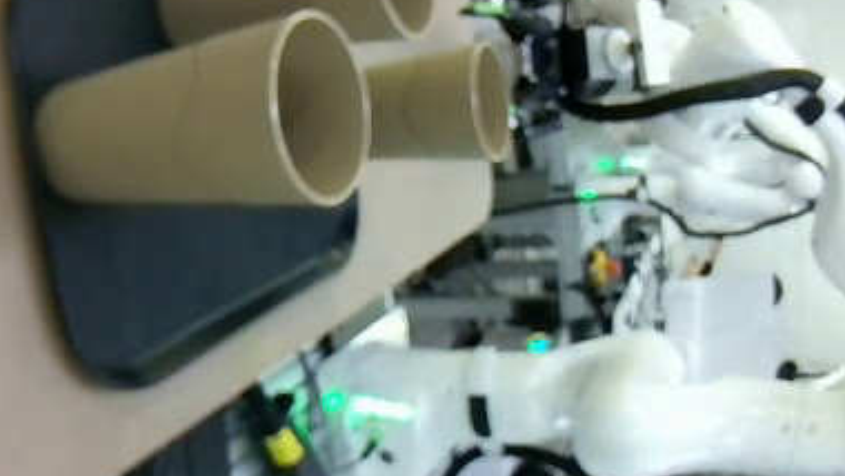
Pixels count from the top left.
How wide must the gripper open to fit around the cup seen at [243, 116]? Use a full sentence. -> A gripper closing on the cup seen at [243, 116] needs an opening of about 71 mm.
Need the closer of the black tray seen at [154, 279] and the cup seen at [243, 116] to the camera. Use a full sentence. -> Of the cup seen at [243, 116] and the black tray seen at [154, 279], the one nearer the lens is the cup.
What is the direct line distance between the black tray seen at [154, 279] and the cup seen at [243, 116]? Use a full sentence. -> The straight-line distance between the black tray seen at [154, 279] and the cup seen at [243, 116] is 193 mm.
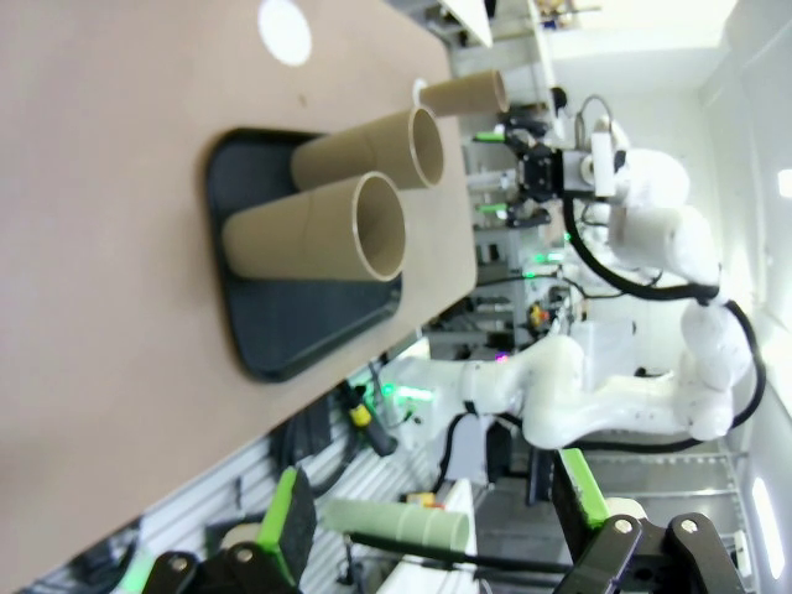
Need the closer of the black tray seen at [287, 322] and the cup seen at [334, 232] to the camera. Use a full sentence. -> Of the cup seen at [334, 232] and the black tray seen at [287, 322], the one nearer the lens is the cup.
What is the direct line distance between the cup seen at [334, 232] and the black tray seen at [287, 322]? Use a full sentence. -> The straight-line distance between the cup seen at [334, 232] and the black tray seen at [287, 322] is 190 mm.
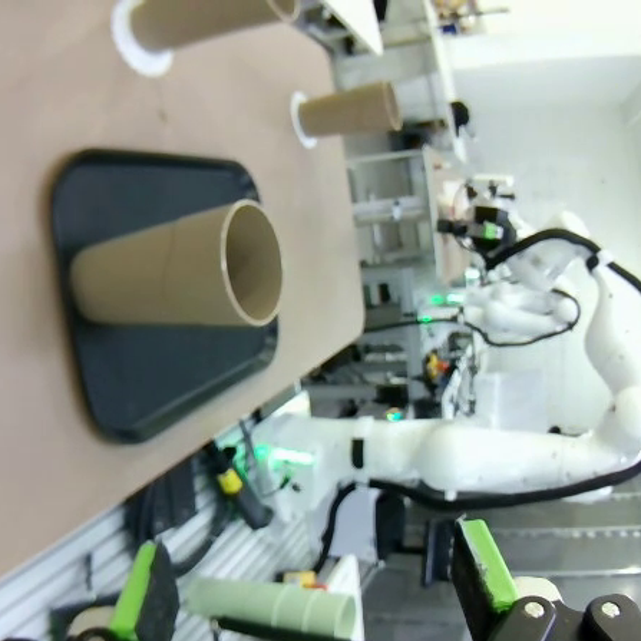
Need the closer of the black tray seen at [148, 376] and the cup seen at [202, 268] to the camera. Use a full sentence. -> Of the cup seen at [202, 268] and the black tray seen at [148, 376], the one nearer the lens is the cup.
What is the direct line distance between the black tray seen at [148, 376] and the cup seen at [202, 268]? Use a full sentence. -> The straight-line distance between the black tray seen at [148, 376] and the cup seen at [202, 268] is 193 mm.
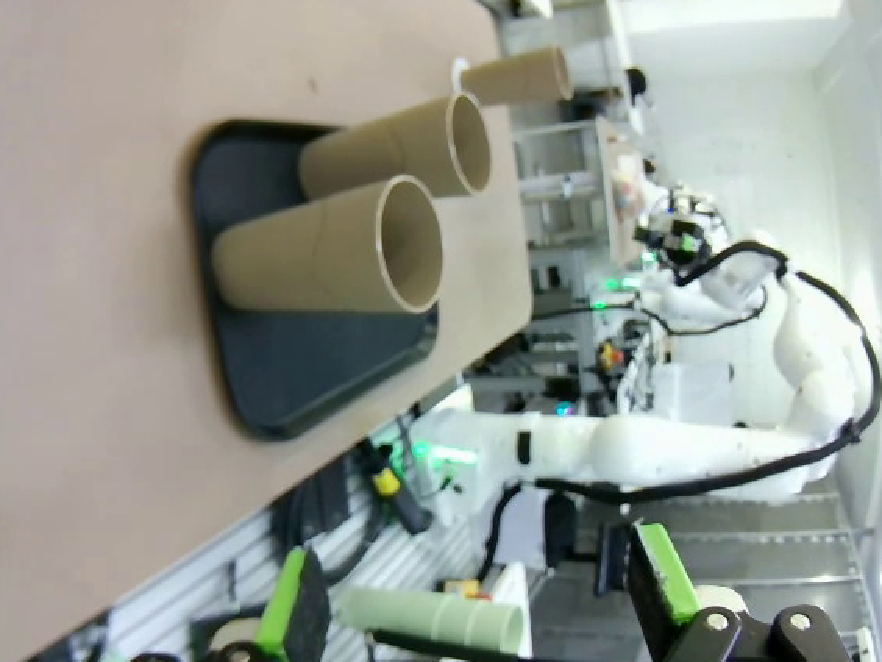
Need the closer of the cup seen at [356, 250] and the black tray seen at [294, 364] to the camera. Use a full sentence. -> Of the black tray seen at [294, 364] and the cup seen at [356, 250], the one nearer the lens is the cup.
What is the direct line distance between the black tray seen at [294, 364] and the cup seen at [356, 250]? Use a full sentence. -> The straight-line distance between the black tray seen at [294, 364] and the cup seen at [356, 250] is 192 mm.
